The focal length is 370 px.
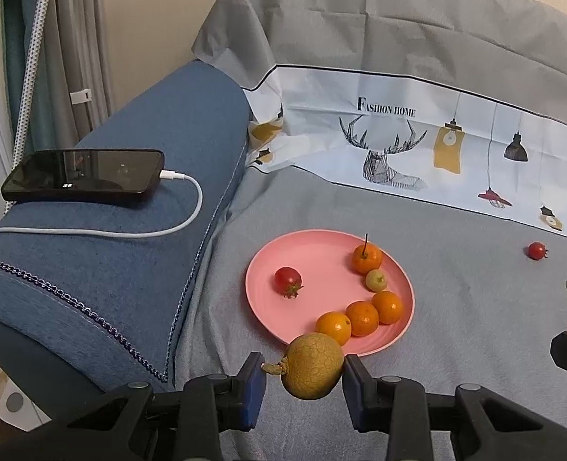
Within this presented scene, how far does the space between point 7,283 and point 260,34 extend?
0.62 meters

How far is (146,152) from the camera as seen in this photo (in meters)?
0.34

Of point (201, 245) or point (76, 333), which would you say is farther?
point (201, 245)

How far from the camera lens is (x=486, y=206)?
0.63 metres

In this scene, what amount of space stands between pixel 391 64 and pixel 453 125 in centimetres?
18.4

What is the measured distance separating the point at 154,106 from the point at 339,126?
0.41 m

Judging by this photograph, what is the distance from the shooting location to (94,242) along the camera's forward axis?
0.866 ft

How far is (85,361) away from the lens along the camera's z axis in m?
0.21

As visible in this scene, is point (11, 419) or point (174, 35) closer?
point (11, 419)

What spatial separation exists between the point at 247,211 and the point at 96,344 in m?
0.33

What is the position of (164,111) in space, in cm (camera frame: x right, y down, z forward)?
(-16.5, -16.7, 46.9)

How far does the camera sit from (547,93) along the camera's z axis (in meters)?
0.64

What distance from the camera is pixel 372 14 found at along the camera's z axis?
627 mm

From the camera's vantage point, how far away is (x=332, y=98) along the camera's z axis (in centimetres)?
71.8

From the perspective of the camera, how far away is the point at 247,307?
39.5 centimetres

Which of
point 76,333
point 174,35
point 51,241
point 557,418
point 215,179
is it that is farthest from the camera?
point 174,35

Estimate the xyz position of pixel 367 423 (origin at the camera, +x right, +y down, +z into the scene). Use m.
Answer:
(0.024, 0.054, 0.091)

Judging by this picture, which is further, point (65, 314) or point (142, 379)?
point (142, 379)

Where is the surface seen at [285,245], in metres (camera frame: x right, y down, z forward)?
(0.003, 0.019, 0.475)

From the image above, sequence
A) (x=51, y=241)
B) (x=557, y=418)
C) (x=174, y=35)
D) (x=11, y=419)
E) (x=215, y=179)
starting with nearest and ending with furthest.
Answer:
(x=51, y=241)
(x=557, y=418)
(x=215, y=179)
(x=11, y=419)
(x=174, y=35)

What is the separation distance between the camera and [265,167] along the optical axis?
2.162 ft

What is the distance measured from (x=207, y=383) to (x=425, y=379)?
1.075 feet

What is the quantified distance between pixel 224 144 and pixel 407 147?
1.317 ft
